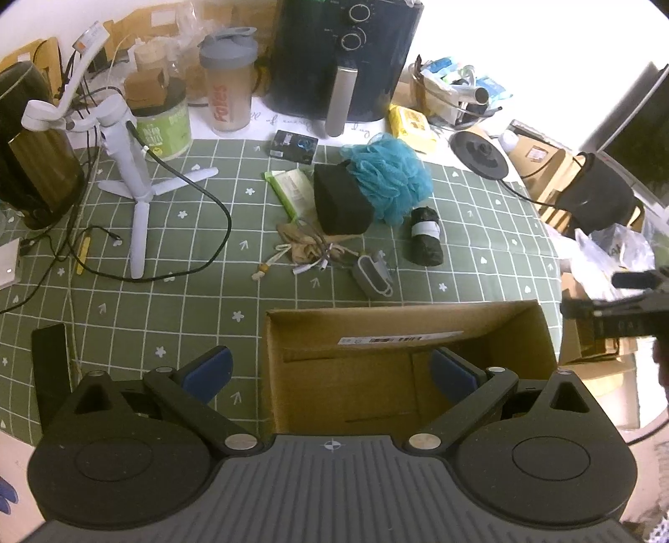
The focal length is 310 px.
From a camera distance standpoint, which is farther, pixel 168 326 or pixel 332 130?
pixel 332 130

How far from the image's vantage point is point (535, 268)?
20.11 inches

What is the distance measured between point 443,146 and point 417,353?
46.2 centimetres

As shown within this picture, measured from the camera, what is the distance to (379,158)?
384mm

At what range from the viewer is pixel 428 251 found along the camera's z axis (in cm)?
42.7

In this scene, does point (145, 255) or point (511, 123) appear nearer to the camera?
point (145, 255)

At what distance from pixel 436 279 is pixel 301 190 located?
0.788 ft

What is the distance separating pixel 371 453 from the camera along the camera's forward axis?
5.7 centimetres

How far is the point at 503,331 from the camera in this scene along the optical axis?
0.995 feet

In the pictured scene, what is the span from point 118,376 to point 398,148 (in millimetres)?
462

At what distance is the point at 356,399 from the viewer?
0.35 metres

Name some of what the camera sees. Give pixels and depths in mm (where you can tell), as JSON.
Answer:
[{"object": "white band", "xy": [426, 227]}, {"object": "grey case", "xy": [372, 274], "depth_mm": 391}, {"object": "black sponge block", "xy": [341, 201], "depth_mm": 349}, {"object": "white tripod", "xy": [134, 188], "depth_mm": 345}, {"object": "teal bath pouf", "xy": [389, 176], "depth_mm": 389}, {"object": "black air fryer", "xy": [343, 63], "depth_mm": 409}]

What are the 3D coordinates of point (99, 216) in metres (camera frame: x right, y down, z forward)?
(-0.363, -0.097, 0.379)

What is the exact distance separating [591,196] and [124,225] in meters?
1.00

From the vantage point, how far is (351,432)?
0.33 metres

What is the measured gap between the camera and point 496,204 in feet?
1.84

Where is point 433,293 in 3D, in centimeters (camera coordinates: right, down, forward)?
(14.8, 2.0, 43.9)

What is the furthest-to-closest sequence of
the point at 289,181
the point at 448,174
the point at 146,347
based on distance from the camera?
1. the point at 448,174
2. the point at 289,181
3. the point at 146,347
